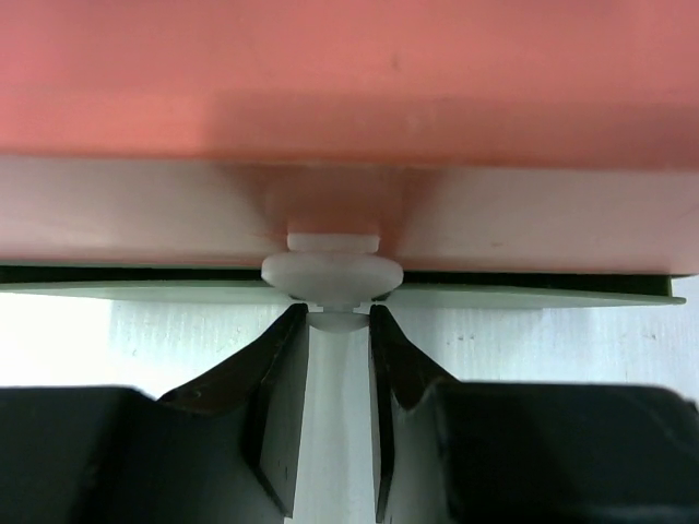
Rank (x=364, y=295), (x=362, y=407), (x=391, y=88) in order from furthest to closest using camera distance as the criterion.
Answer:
(x=362, y=407), (x=364, y=295), (x=391, y=88)

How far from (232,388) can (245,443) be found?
1.4 centimetres

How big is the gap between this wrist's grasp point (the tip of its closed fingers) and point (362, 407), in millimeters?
42

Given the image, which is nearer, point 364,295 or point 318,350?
point 364,295

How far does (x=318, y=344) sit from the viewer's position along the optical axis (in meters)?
0.167

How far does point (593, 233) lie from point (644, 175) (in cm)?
2.5

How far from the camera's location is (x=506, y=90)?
55mm

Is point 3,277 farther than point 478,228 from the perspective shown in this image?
Yes

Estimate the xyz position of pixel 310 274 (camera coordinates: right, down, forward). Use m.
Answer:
(-0.009, 0.001, 0.093)

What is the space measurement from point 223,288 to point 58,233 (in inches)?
1.90

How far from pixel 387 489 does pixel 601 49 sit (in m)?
0.072

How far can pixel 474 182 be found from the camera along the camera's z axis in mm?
61

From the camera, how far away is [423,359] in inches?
3.70

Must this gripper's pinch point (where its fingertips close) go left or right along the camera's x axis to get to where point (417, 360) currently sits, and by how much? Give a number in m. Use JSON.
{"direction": "right", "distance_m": 0.020}

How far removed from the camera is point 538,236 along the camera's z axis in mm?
82

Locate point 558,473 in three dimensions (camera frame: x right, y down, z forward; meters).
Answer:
(0.015, 0.015, 0.030)

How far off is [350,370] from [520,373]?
6.8cm

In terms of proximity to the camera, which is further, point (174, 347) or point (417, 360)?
point (174, 347)

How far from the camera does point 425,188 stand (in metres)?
0.063

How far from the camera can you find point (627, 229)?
77 millimetres

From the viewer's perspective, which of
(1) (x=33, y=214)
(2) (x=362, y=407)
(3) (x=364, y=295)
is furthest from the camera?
(2) (x=362, y=407)

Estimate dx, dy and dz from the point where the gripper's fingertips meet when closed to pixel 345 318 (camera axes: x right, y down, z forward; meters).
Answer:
(0.004, -0.001, -0.021)

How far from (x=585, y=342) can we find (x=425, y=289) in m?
0.086

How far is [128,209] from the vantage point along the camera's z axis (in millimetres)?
74

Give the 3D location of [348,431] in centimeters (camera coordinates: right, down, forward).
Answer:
(-0.1, 6.3, 16.3)

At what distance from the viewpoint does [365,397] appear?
165 millimetres

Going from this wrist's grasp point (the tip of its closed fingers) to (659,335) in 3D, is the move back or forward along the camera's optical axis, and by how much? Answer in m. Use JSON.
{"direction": "forward", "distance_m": 0.022}
